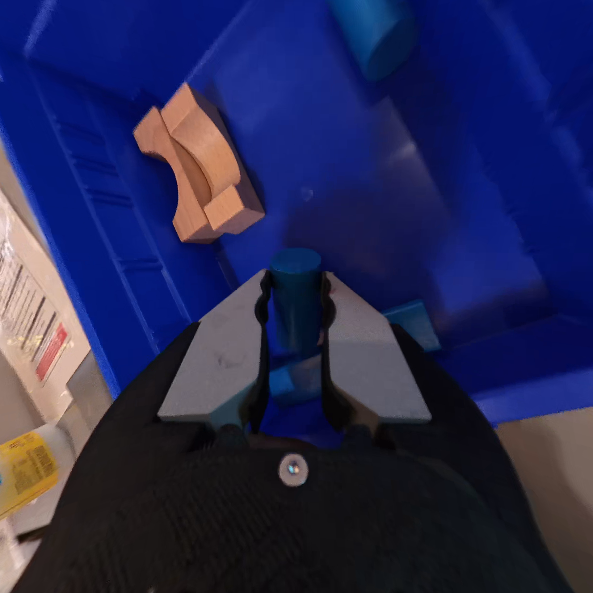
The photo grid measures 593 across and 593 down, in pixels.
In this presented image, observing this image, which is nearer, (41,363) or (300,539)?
(300,539)

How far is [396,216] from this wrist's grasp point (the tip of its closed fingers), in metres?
0.072

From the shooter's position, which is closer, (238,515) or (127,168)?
(238,515)

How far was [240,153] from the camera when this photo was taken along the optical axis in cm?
18.8

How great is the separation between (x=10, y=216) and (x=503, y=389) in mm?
535

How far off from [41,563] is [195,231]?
16.7 cm

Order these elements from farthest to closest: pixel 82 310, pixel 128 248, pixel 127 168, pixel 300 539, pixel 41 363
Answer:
pixel 41 363
pixel 127 168
pixel 128 248
pixel 82 310
pixel 300 539

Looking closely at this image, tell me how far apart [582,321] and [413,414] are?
11.9 cm

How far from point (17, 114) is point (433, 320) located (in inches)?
10.31

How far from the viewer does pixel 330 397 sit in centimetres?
7.3

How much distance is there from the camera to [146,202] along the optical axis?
0.580 ft

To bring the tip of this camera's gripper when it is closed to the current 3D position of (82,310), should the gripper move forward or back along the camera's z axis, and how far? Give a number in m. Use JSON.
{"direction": "back", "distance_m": 0.029}

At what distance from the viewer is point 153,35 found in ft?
0.538

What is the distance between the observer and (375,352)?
0.082 m

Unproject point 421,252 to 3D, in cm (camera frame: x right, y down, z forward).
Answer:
(7.6, -2.7, 15.2)

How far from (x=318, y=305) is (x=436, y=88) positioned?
0.137m

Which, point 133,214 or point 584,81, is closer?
point 584,81

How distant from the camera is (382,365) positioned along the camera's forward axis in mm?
77

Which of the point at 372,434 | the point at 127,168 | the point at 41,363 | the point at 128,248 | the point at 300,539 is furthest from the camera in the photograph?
the point at 41,363

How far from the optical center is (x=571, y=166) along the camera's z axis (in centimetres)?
8.7

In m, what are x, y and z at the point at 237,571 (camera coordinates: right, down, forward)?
(-0.009, 0.042, 0.038)

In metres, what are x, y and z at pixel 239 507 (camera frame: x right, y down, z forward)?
(-0.010, 0.038, 0.045)

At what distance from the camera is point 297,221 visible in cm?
17.9

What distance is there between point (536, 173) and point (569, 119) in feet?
0.083

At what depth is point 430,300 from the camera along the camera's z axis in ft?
0.505

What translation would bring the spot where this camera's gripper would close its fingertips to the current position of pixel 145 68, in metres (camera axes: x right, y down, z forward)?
(-0.108, -0.150, 0.026)

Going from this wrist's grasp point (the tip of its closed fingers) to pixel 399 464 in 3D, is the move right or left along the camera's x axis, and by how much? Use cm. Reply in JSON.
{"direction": "right", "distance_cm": 2.2}
